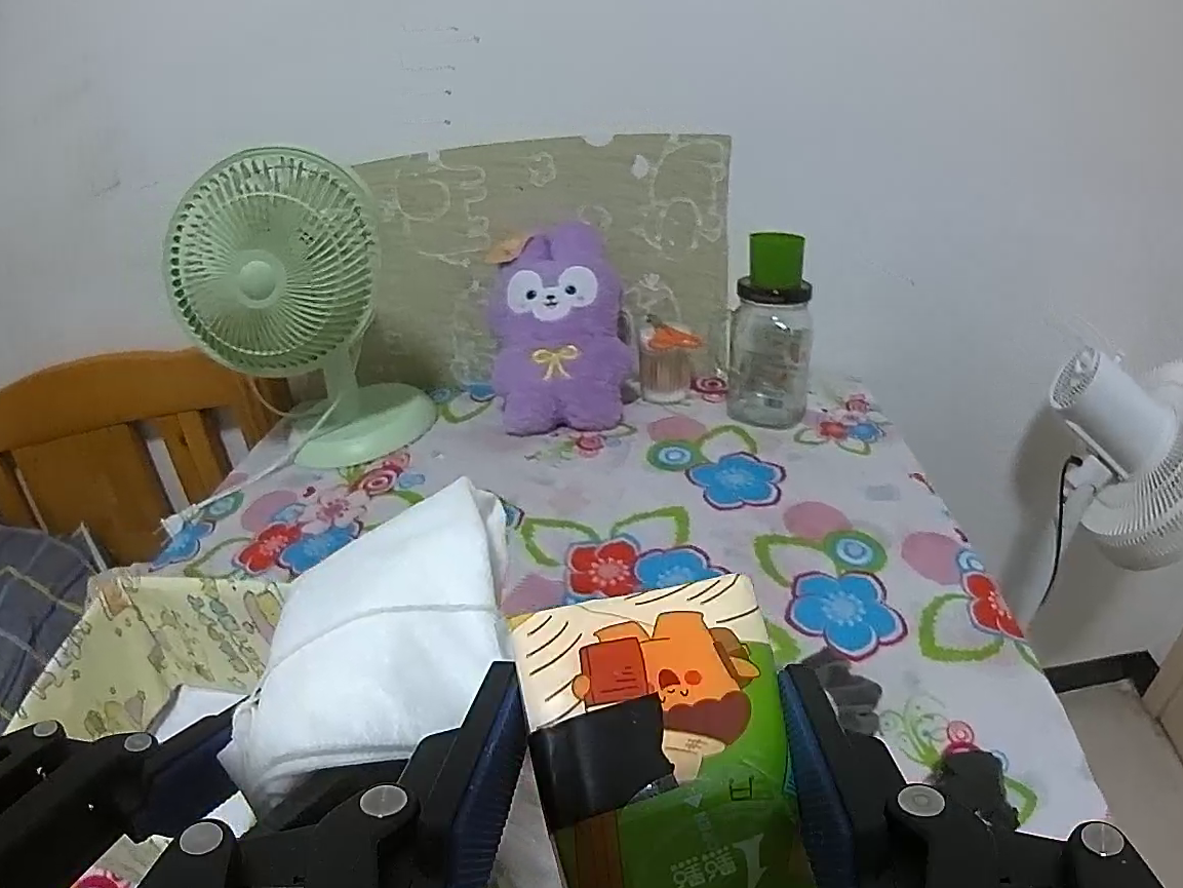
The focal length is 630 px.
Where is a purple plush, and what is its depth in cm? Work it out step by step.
Position in the image: (555, 300)
Opposite edges: (493, 331), (617, 324)
Apparent size = sqrt((617 - 493)^2 + (331 - 324)^2) = 124 px
Physical size: about 12.5 cm
Distance from the camera = focal length * physical size / apparent size = 630 * 12.5 / 124 = 63.5 cm
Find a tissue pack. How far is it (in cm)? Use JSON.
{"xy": [653, 703], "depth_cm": 10.7}
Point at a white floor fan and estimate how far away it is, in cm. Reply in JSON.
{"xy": [1166, 439], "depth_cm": 56.1}
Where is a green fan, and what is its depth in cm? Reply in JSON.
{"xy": [271, 244], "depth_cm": 41.7}
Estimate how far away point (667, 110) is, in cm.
56.5
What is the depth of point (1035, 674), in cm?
34.4
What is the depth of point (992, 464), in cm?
81.0
